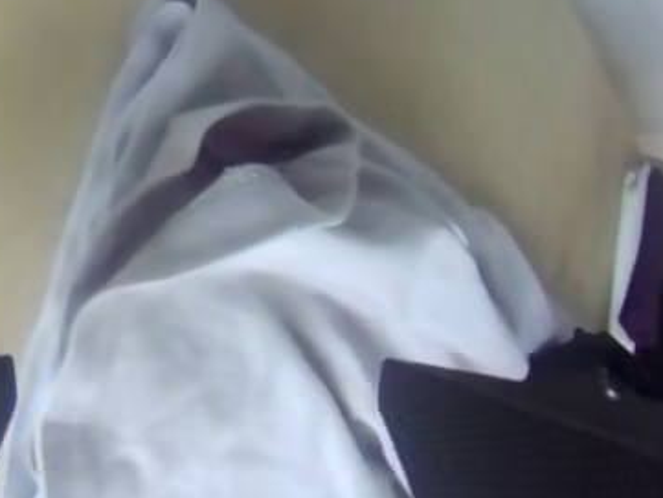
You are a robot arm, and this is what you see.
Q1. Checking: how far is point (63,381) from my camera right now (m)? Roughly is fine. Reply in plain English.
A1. The z-distance from the camera to point (63,381) is 0.15 m.

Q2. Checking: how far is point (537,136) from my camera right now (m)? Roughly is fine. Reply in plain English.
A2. The z-distance from the camera to point (537,136) is 0.43 m.

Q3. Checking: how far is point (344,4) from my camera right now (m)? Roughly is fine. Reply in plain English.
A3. The z-distance from the camera to point (344,4) is 0.24 m.

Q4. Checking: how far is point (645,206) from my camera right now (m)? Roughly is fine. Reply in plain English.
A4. The z-distance from the camera to point (645,206) is 0.67 m.

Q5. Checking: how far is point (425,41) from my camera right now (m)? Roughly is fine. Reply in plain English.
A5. The z-distance from the camera to point (425,41) is 0.29 m.

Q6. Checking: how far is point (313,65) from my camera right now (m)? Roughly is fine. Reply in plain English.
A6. The z-distance from the camera to point (313,65) is 0.23 m.

